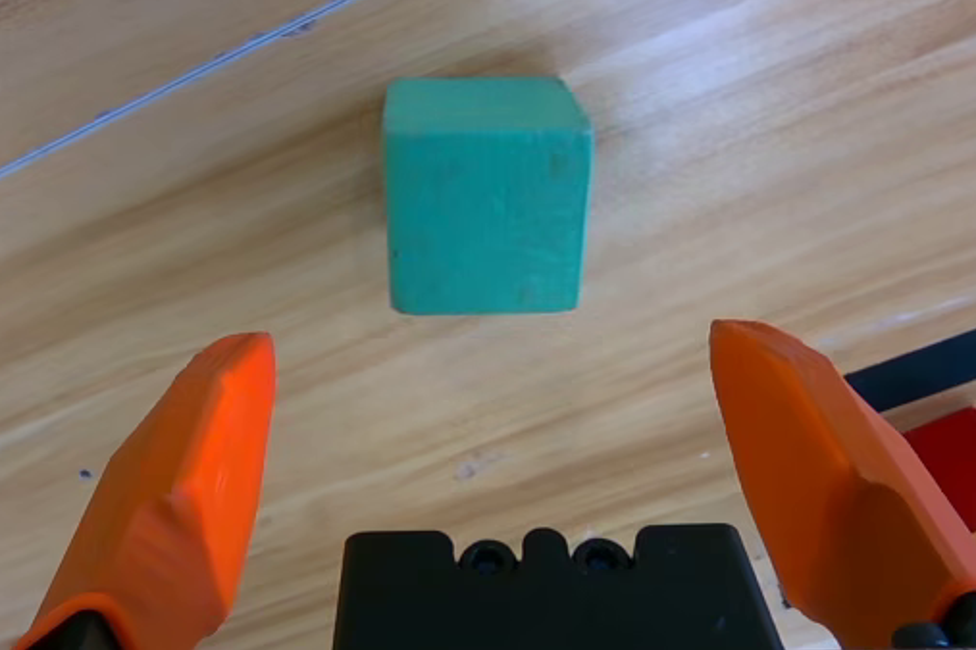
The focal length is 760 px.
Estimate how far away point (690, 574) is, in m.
0.075
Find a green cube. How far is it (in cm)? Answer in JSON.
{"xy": [489, 154], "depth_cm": 14.3}
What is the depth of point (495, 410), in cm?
22.7
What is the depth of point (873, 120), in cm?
18.4
